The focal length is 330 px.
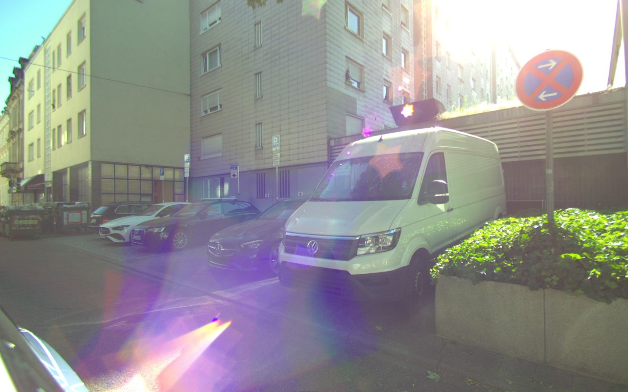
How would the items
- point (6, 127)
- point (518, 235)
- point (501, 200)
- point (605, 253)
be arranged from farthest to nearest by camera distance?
point (6, 127) > point (501, 200) > point (518, 235) > point (605, 253)

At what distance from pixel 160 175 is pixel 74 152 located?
5.09 metres

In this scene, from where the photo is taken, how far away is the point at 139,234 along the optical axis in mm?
10216

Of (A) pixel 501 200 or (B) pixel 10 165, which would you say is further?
(B) pixel 10 165

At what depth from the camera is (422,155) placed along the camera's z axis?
186 inches

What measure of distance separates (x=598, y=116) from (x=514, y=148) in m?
2.80

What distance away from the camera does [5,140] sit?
128 ft

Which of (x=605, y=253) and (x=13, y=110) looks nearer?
(x=605, y=253)

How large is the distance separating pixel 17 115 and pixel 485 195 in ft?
143

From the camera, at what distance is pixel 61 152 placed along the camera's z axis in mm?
22281

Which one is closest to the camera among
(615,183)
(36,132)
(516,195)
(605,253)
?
(605,253)

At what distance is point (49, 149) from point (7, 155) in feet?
67.1

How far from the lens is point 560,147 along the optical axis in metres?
9.67

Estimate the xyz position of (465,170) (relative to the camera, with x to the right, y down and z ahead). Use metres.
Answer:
(2.77, -0.43, 5.76)

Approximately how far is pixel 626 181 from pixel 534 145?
249cm

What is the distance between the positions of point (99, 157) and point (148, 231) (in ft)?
39.5

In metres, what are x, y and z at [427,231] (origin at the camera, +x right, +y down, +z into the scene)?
(1.54, 0.46, 4.25)

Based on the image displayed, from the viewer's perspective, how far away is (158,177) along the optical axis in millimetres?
21378

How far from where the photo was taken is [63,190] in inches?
948

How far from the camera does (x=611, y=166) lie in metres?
9.41

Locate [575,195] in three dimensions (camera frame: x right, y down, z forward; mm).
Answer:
(8104, 7, 9930)

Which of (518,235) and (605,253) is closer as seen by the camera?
(605,253)

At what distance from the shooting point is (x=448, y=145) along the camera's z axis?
5.18 meters
